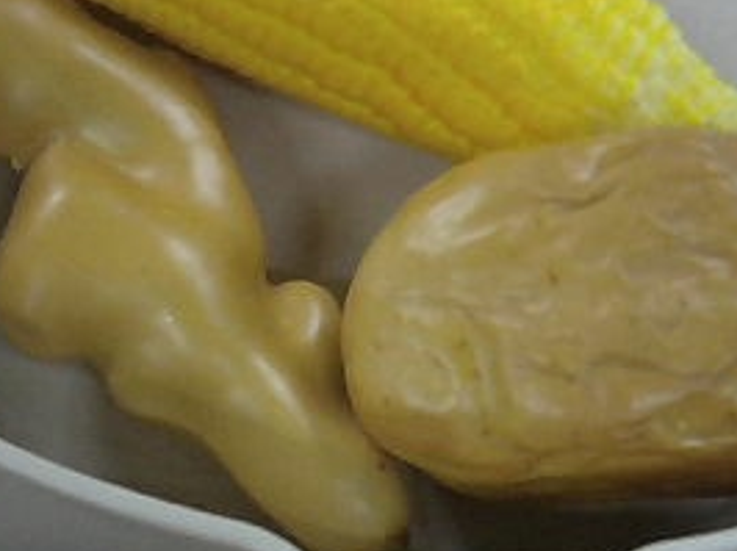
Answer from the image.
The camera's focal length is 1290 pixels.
distance camera to point (245, 178):
21.7 centimeters
spatial distance point (558, 120) to point (658, 297):
3.7 centimeters
point (605, 347) / point (9, 333) distance:
8.7 centimeters
point (502, 294) to point (200, 117) dist:
5.6 centimeters
point (558, 120) camera depth:
19.8 centimeters
viewer distance to point (605, 347):
17.2 centimeters
point (9, 333) camera distance:
19.2 centimeters
